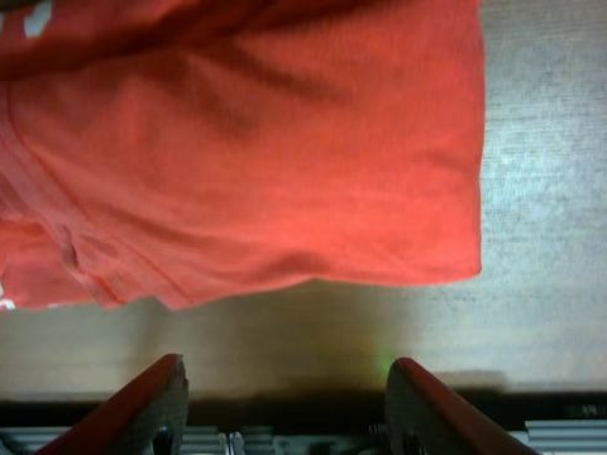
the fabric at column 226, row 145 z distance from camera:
6 inches.
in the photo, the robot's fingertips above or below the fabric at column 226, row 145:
Below.
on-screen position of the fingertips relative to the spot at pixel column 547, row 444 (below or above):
Above.
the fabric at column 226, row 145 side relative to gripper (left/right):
Left.
